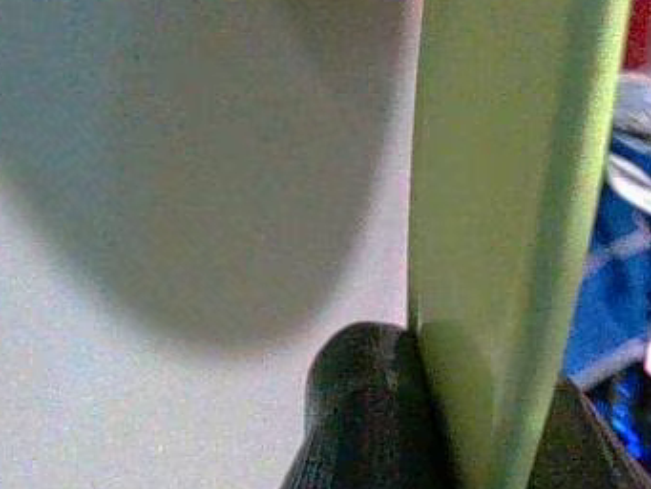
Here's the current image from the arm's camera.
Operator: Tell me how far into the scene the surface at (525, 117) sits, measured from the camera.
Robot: 2.4 in.
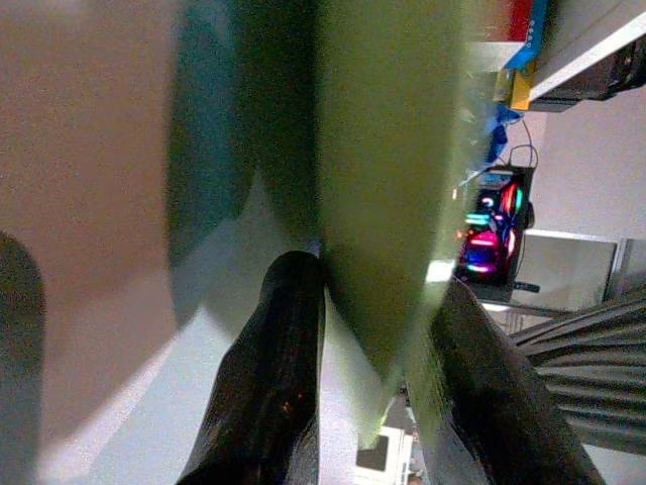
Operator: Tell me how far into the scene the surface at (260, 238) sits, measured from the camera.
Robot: 4.5 in.
